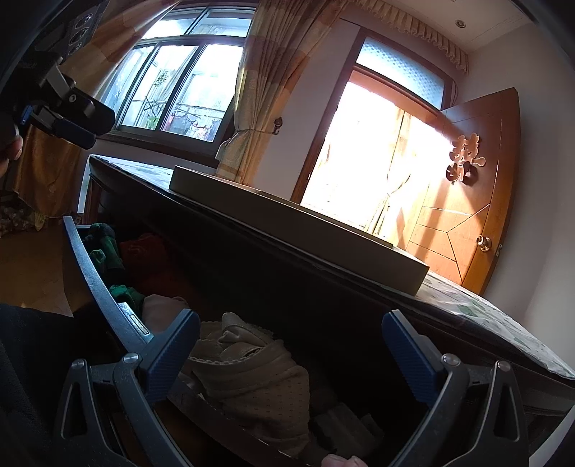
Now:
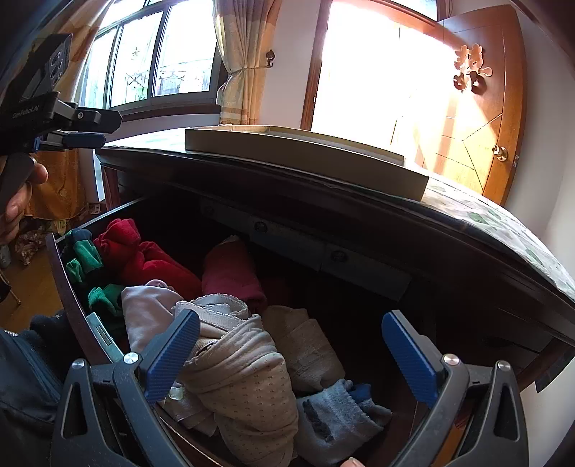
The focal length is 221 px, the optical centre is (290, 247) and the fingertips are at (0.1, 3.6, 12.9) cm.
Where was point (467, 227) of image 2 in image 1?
[464, 323]
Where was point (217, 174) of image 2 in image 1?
[193, 225]
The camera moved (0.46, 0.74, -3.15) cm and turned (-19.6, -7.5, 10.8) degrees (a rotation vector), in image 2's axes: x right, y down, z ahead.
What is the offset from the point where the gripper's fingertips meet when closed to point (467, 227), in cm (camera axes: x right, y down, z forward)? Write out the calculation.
In image 1: (464, 323)
Lens distortion: too large to triangulate
Depth by eye ≈ 14.8 cm
Right of the camera ≈ 15.6 cm
Down from the camera ≈ -1.7 cm
Offset = (right, down, depth) - fingertips = (15.6, -1.7, 14.8) - (0.1, 3.6, 12.9) = (15.5, -5.3, 1.9) cm
Would closing now pinch that exact spot? no
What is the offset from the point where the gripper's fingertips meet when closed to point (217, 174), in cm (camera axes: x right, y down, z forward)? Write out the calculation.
In image 1: (193, 225)
Lens distortion: too large to triangulate
Depth by eye ≈ 22.9 cm
Right of the camera ≈ -8.1 cm
Down from the camera ≈ -8.2 cm
Offset = (right, down, depth) - fingertips = (-8.1, -8.2, 22.9) - (0.1, 3.6, 12.9) = (-8.2, -11.8, 10.0) cm
Would closing now pinch that exact spot? no
